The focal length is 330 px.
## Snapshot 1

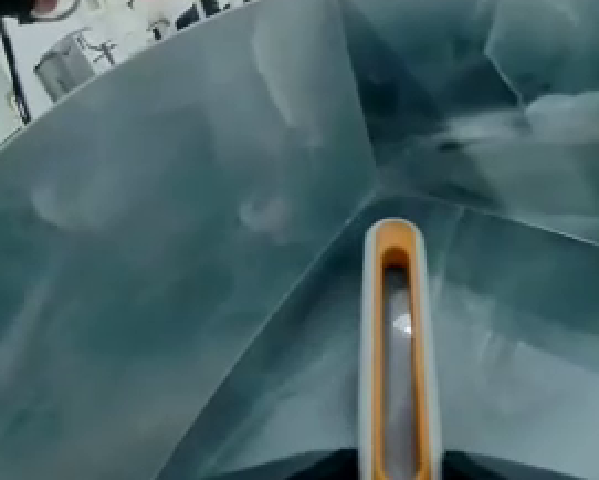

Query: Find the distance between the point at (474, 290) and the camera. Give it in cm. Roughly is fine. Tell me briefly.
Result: Roughly 13 centimetres.
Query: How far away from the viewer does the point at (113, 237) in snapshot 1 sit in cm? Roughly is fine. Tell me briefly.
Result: Roughly 11 centimetres.
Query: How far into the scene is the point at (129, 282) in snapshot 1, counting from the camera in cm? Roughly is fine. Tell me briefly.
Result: About 11 centimetres.
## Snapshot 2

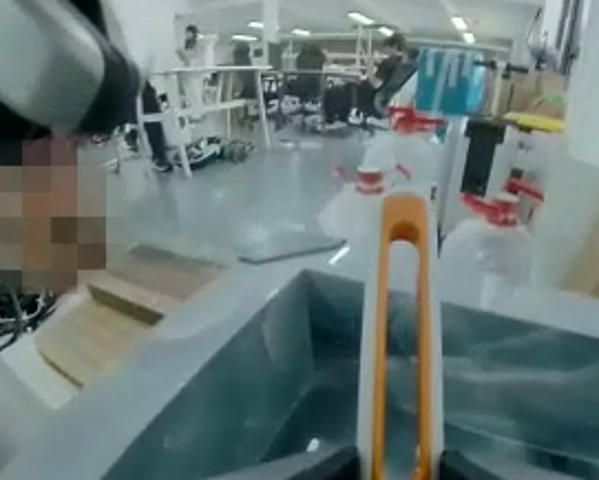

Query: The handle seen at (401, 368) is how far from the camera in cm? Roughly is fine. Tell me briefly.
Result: Looks like 23 centimetres.
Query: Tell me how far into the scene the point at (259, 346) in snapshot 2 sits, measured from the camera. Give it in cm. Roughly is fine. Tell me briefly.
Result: Estimated at 21 centimetres.
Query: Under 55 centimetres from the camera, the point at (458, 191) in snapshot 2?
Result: No.
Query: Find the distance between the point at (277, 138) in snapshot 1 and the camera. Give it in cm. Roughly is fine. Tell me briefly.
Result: The depth is 14 centimetres.
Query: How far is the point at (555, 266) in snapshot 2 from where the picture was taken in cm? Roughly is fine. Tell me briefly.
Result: The camera is 80 centimetres from the point at (555, 266) in snapshot 2.
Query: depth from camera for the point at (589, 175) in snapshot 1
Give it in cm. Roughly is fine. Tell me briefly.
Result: I'd say 11 centimetres.
